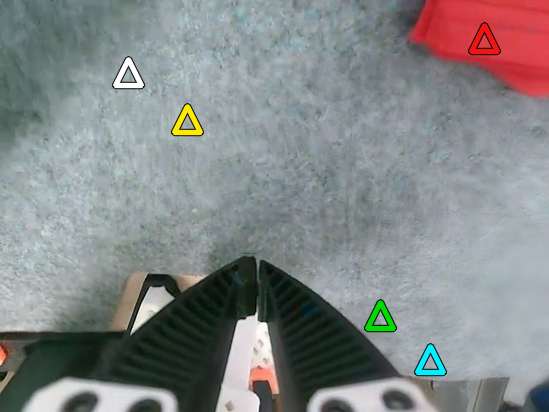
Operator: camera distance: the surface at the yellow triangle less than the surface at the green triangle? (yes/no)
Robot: Yes.
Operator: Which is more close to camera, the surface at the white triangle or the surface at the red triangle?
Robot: The surface at the red triangle.
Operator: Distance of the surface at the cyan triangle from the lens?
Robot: About 25.3cm.
